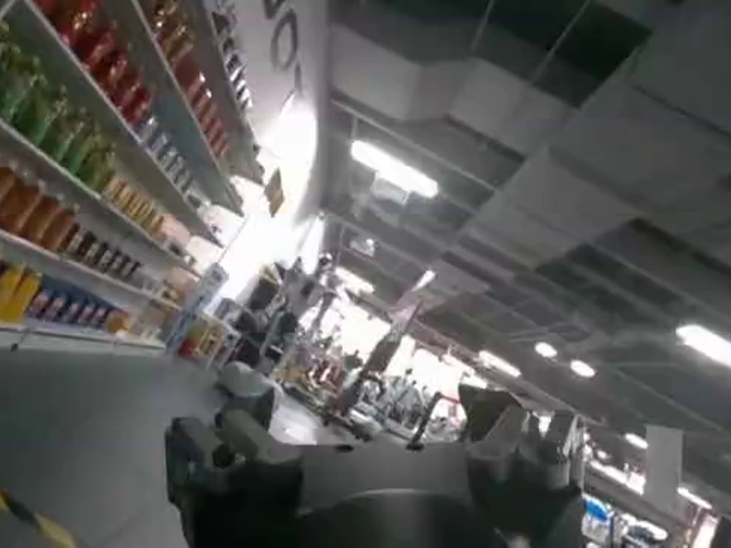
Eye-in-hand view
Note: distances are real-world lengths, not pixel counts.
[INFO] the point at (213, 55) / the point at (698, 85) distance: 2.96 m.
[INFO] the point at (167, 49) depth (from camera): 2.10 m.
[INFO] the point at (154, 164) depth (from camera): 2.50 m.
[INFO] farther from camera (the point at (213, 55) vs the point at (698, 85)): The point at (698, 85).
